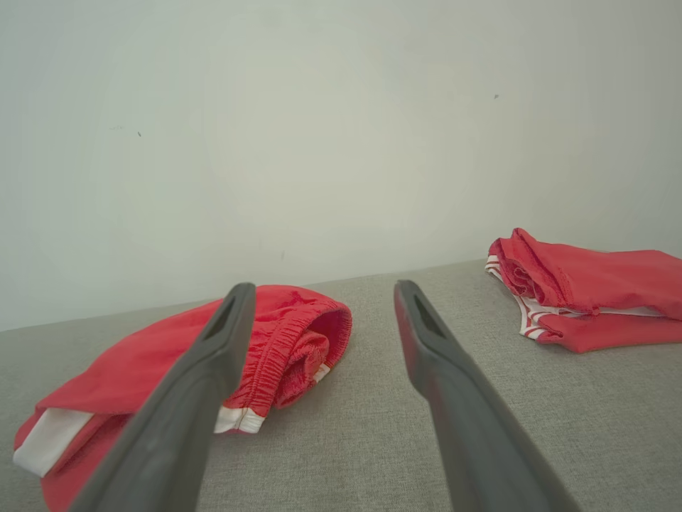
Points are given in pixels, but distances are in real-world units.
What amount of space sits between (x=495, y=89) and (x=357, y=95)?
0.684 feet

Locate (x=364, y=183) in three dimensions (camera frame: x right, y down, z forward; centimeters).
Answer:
(3.9, -12.1, 59.1)

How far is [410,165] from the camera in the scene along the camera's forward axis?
0.580 m

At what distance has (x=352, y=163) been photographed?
582 millimetres

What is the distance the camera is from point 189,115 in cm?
56.6

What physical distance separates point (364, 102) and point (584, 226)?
42.9 cm

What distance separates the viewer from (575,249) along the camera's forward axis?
0.388m

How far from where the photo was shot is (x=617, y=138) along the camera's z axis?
1.831 feet

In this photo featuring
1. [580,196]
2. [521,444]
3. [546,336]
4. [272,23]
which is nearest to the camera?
[521,444]

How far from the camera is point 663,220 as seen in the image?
1.948 ft

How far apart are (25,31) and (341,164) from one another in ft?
1.752

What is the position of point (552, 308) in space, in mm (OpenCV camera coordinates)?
(186, 45, 302)

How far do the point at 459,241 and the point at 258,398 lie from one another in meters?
0.497

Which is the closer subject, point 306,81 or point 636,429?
point 636,429

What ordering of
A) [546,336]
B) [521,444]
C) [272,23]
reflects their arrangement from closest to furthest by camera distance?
[521,444] → [546,336] → [272,23]

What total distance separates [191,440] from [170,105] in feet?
2.028

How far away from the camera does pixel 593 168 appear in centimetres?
57.3

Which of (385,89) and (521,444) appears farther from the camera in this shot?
(385,89)

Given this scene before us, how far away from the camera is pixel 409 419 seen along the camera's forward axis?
0.235 metres

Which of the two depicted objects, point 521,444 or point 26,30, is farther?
point 26,30

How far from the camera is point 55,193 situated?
61.6 cm

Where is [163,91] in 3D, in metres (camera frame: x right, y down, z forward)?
(-0.277, -0.258, 0.556)

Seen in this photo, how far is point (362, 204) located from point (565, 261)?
327 mm
